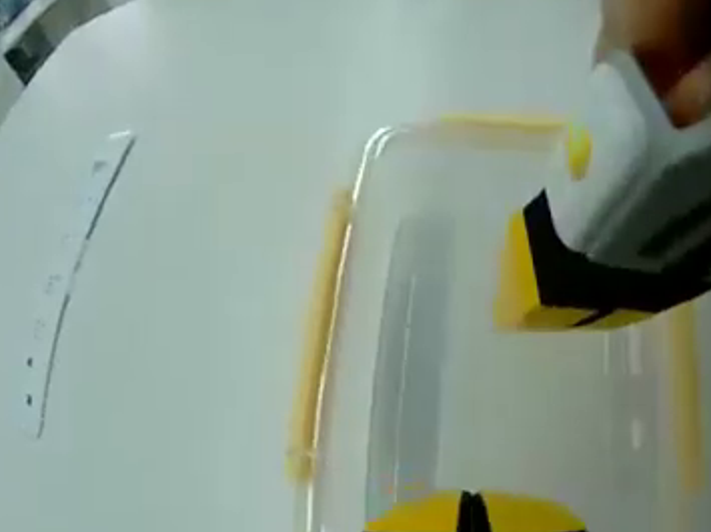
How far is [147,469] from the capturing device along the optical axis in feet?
0.720

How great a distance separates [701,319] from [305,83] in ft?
1.097

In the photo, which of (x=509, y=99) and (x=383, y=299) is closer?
(x=383, y=299)

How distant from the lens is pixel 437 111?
0.921 feet

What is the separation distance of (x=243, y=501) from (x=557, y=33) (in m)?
0.418

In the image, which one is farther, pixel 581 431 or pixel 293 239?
pixel 293 239

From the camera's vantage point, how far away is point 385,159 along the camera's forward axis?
0.886 feet

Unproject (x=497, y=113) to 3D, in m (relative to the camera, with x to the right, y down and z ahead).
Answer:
(0.093, -0.108, 0.268)

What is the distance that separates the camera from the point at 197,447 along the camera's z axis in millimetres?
217

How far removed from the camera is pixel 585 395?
177 mm

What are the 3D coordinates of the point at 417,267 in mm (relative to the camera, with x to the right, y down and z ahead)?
(34, 0, 230)

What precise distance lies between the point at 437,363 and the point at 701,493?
15.8 centimetres

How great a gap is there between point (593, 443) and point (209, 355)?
0.216 metres

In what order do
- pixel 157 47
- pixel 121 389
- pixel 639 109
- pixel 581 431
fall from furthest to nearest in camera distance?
pixel 157 47 > pixel 121 389 > pixel 581 431 > pixel 639 109

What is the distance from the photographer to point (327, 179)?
0.899ft

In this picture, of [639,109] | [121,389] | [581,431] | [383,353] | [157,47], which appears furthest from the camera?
[157,47]

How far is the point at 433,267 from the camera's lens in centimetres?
22.8

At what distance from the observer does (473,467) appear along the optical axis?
0.582 ft

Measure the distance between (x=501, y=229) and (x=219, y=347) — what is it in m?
0.178

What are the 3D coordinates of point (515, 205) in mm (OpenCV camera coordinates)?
(92, -37, 232)

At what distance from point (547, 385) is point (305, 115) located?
252mm

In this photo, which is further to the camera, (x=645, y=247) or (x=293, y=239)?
(x=293, y=239)

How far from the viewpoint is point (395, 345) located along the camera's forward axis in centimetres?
21.4
